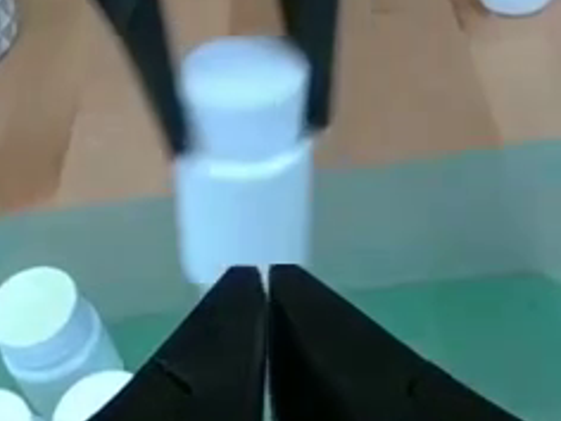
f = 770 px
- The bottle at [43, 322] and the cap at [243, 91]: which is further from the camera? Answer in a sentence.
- The bottle is more distant.
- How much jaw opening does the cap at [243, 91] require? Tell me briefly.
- Close to 3.4 centimeters.
